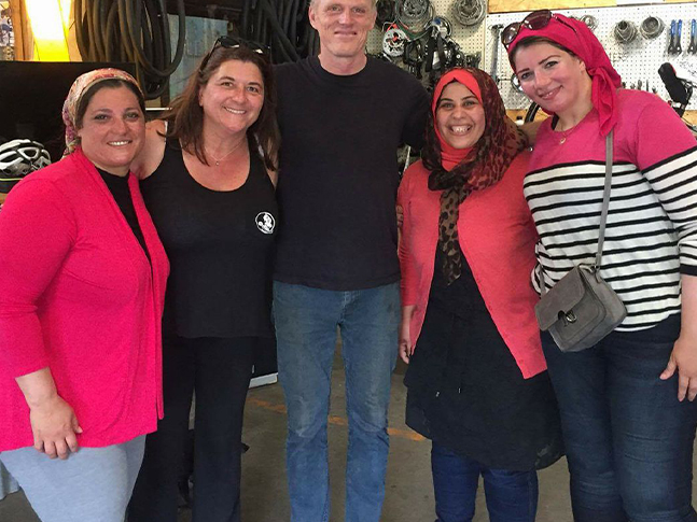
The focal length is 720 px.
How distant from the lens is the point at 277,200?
2041 mm

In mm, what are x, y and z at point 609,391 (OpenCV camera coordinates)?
(621, 311, 1762)

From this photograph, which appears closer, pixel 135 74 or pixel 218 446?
pixel 218 446

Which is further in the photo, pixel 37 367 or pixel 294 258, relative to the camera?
pixel 294 258

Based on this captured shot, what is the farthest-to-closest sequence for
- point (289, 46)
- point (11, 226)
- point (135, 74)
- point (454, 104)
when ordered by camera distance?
point (289, 46) > point (135, 74) > point (454, 104) > point (11, 226)

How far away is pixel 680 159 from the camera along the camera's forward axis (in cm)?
156

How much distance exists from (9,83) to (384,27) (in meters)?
3.19

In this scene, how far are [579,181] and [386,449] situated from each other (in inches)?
40.4

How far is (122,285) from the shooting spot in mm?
1577

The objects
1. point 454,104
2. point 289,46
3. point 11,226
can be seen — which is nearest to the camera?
point 11,226

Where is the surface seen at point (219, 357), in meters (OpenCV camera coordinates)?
(-0.36, 0.27, 2.00)

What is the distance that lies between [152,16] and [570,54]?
2697 millimetres

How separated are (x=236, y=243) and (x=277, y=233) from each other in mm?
160

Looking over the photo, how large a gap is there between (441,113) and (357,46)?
300 millimetres

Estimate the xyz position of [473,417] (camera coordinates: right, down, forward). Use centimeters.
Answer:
(35, 43, 204)

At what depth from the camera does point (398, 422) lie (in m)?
3.53

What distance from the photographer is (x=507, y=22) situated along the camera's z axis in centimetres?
520

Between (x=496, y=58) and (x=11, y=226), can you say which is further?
(x=496, y=58)

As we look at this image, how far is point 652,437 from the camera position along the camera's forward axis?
66.8 inches

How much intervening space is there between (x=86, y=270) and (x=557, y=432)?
133 centimetres

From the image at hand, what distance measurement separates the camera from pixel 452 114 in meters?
1.97

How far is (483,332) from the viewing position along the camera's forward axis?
6.54ft

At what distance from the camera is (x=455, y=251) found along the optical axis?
1.98m
